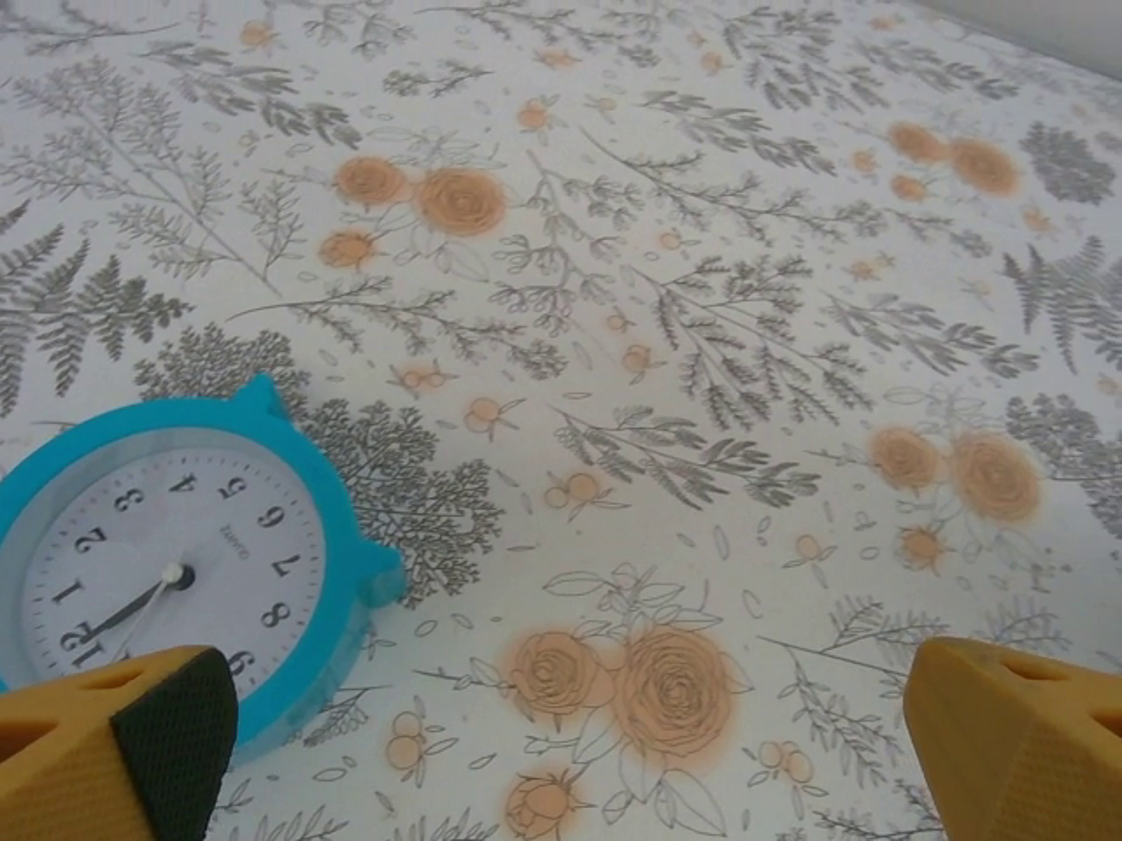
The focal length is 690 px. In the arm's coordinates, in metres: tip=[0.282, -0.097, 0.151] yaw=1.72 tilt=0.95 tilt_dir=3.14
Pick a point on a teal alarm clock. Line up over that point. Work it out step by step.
Teal alarm clock: pixel (177, 521)
Spot straight below the gripper: (482, 741)
Error right in the image ≈ -0.095 m
Error up in the image ≈ 0.059 m
Image right, in the arm's axes = (cos(yaw), sin(yaw)) = (cos(1.72), sin(1.72)) = (-0.149, 0.989)
Image up, in the arm's axes = (-sin(yaw), cos(yaw)) = (-0.989, -0.149)
Move = error right × image right + error up × image up = -0.095 × (-0.149, 0.989) + 0.059 × (-0.989, -0.149) = (-0.044, -0.103) m
Goal = tip + move = (0.282, -0.097) + (-0.044, -0.103) = (0.238, -0.200) m
Length of the move = √((-0.044)² + (-0.103)²) = 0.112 m
Lined up to begin with (within 0.02 m)? 0.112 ≥ 0.02, so no
